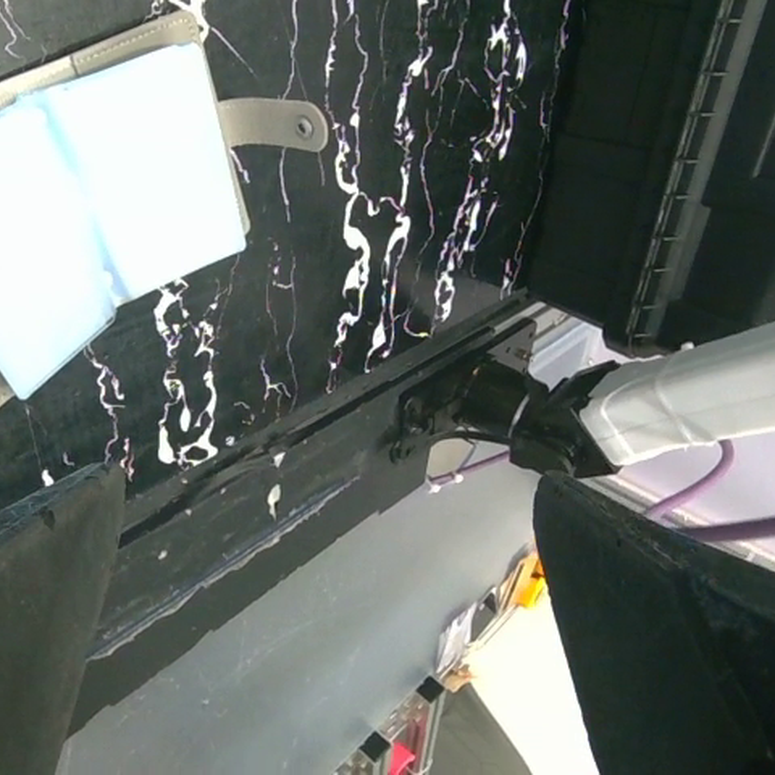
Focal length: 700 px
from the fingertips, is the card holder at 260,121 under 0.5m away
yep
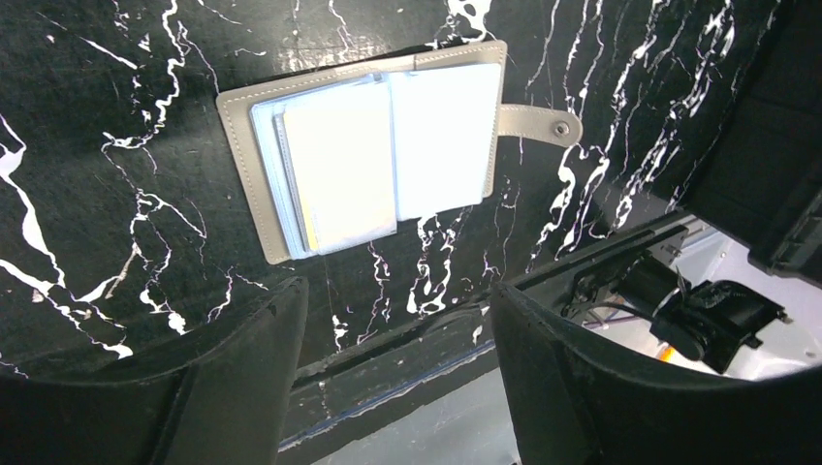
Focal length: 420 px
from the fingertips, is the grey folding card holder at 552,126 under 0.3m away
yep
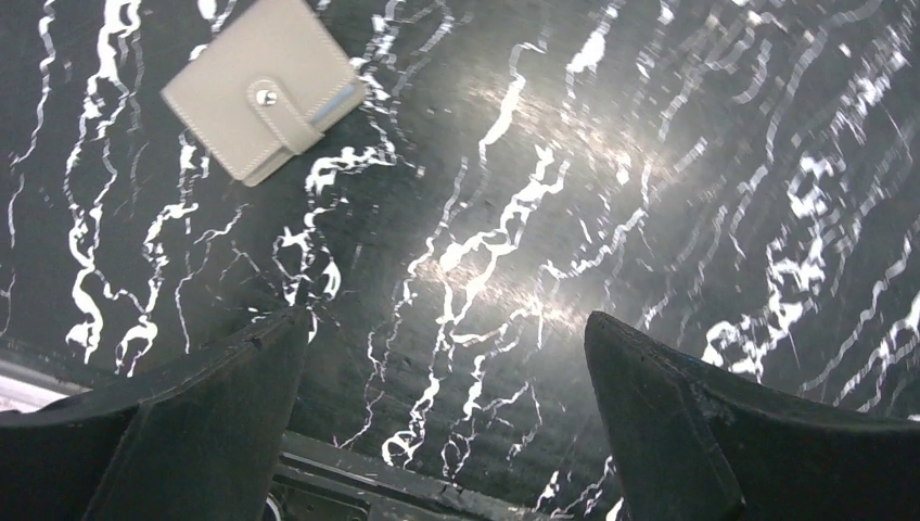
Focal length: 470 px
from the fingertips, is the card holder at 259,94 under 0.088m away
nope
